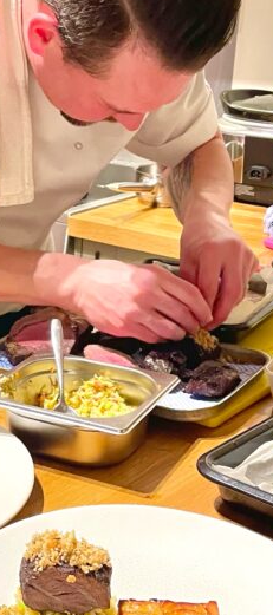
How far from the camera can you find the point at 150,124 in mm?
1703

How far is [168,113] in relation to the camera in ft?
5.50

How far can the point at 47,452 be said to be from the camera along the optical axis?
1.08 meters

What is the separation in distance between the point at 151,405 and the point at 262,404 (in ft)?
0.89

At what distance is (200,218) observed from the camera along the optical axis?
1.56 meters

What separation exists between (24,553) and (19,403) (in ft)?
0.93

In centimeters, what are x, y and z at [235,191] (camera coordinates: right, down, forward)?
(31, -36, 265)

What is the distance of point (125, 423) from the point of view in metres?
1.02

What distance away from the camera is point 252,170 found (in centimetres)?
260

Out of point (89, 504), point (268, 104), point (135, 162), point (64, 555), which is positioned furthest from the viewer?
point (135, 162)

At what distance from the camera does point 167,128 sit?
5.61 feet

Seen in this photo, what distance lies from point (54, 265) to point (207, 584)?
24.4 inches

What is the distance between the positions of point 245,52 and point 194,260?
6.00 feet

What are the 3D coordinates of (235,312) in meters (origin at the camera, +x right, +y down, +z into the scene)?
(0.18, 0.01, 1.48)

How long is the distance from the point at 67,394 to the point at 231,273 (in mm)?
399

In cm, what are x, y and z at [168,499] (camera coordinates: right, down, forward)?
(4, 24, 102)

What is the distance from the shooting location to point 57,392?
115 centimetres

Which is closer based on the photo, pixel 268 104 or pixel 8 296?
pixel 8 296

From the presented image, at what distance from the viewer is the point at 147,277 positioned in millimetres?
1247

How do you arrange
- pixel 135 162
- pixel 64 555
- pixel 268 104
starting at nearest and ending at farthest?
pixel 64 555
pixel 268 104
pixel 135 162

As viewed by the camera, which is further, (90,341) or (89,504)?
(90,341)

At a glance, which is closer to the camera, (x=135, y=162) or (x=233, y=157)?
(x=233, y=157)

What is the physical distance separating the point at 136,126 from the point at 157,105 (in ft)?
0.32
